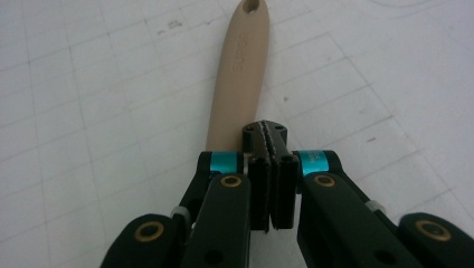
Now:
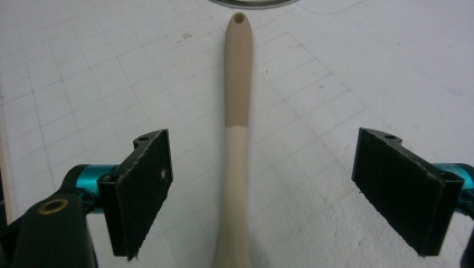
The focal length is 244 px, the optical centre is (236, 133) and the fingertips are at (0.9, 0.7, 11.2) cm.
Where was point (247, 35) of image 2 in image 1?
[261, 32]
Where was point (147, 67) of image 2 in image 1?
[108, 70]
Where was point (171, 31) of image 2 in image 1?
[153, 15]
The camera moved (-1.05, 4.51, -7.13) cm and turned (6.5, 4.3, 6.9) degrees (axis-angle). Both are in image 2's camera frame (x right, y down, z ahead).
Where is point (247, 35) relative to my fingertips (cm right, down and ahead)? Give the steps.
In image 1: (261, 32)
Lens distortion: small
With the camera's turn undone = (261, 32) rotated by (-6.5, -4.3, -6.9) degrees = (232, 62)
Parallax in y = 62 - 35 = 27 px
Pixels from centre = 62 - 133 = -71 px
Depth = (focal length · move down - pixels from centre · move ahead) / parallax = (244 · 4.51 - (-71) · (-7.13)) / 27 = (1100.44 - 506.23) / 27 = 594.21 / 27 = 22.0 cm
Right of the camera = (x - centre x) · depth / focal length = (247 - 236) · 22.0 / 244 = 1.0 cm
Down from the camera = (y - centre y) · depth / focal length = (35 - 133) · 22.0 / 244 = -8.8 cm
From the fingertips = (right, down, depth) - fingertips = (1.0, -8.8, 22.0) - (0.9, 0.7, 11.2) = (0.1, -9.5, 10.8) cm
Is that point where the fingertips would close? no
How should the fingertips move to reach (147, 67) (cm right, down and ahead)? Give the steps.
In image 1: (108, 70)
Lens distortion: small
With the camera's turn undone = (108, 70) rotated by (-6.5, -4.3, -6.9) degrees = (81, 114)
Parallax in x = 81 - 147 = -66 px
Pixels from centre = 81 - 236 = -155 px
Depth = (focal length · move right - pixels from centre · move ahead) / parallax = (244 · (-1.05) - (-155) · (-7.13)) / (-66) = (-256.2 - 1105.15) / (-66) = -1361.35 / (-66) = 20.6 cm
Right of the camera = (x - centre x) · depth / focal length = (147 - 236) · 20.6 / 244 = -7.5 cm
Down from the camera = (y - centre y) · depth / focal length = (67 - 133) · 20.6 / 244 = -5.6 cm
From the fingertips = (right, down, depth) - fingertips = (-7.5, -5.6, 20.6) - (0.9, 0.7, 11.2) = (-8.4, -6.3, 9.4) cm
Is that point where the fingertips would close? no
